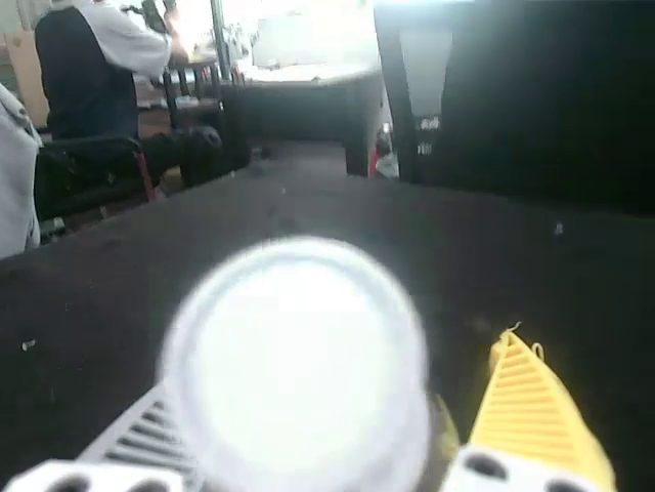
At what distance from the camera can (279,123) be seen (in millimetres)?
2425

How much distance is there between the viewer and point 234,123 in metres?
2.337

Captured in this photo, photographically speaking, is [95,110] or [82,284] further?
[95,110]

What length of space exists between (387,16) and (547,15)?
18.9 centimetres

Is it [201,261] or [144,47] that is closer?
[201,261]

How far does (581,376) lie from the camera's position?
21.4 cm

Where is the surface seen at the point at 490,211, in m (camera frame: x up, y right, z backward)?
(0.025, 0.153, -0.407)

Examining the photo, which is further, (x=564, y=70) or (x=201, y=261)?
(x=564, y=70)

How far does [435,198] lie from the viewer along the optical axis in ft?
1.461

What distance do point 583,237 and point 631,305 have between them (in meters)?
0.095

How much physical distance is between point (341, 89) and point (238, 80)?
1.655ft

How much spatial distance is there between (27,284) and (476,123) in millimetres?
492

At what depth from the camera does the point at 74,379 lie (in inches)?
9.18

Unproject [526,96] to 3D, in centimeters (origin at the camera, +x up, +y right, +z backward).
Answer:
(15.9, 23.3, -51.6)

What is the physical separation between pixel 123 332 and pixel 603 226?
35.5 centimetres

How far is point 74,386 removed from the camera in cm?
22.8

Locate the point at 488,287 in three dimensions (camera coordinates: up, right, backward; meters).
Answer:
(-0.029, 0.108, -0.292)

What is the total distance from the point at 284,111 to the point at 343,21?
0.506 meters

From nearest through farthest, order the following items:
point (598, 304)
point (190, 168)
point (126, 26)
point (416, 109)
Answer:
point (598, 304), point (416, 109), point (126, 26), point (190, 168)

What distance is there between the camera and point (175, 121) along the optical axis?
2.131 m

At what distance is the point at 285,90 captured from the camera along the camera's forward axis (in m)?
2.260

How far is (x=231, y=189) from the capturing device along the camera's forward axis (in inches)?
19.71

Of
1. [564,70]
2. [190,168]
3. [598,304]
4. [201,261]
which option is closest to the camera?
[598,304]
